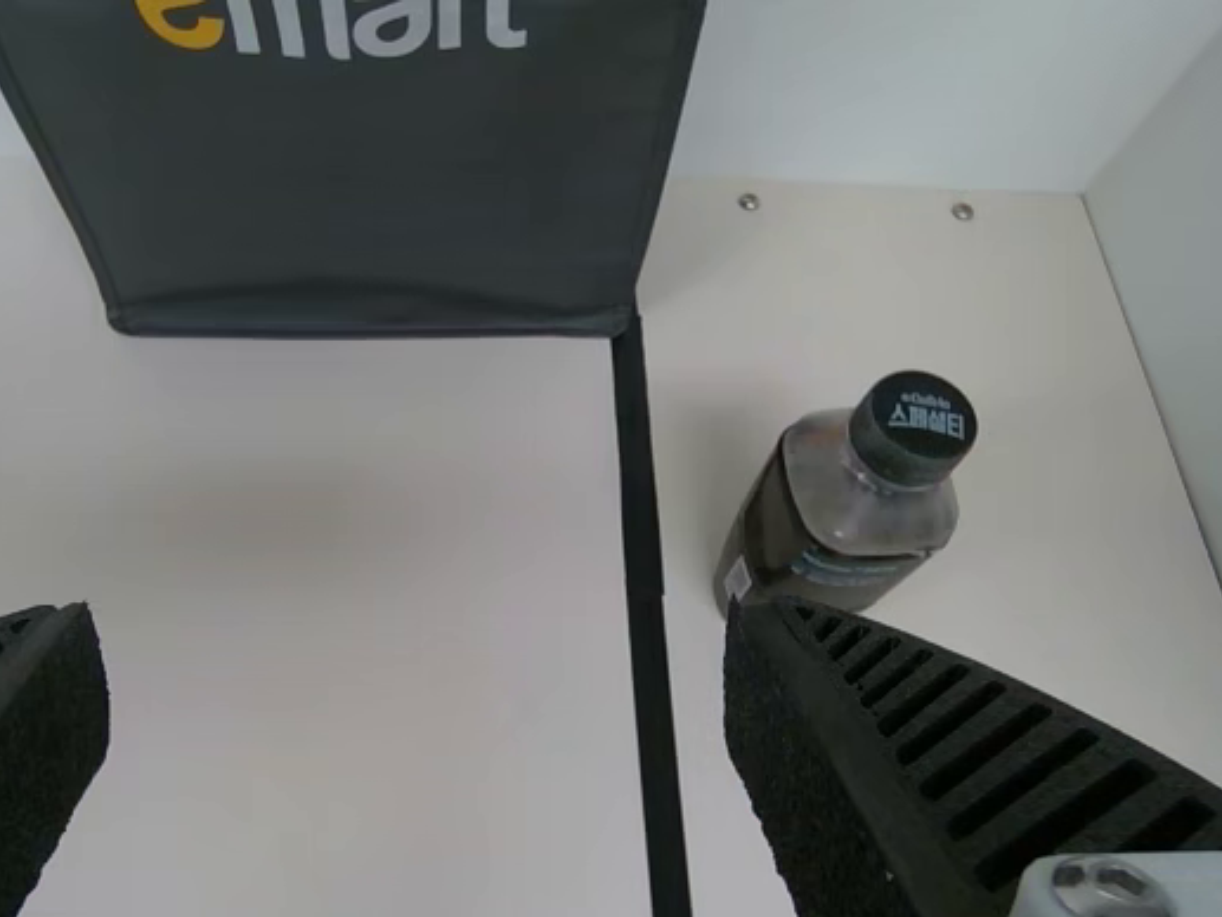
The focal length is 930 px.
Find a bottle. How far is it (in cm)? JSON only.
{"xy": [840, 504], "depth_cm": 35.2}
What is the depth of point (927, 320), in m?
0.557
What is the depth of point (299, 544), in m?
0.474
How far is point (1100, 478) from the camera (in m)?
0.517
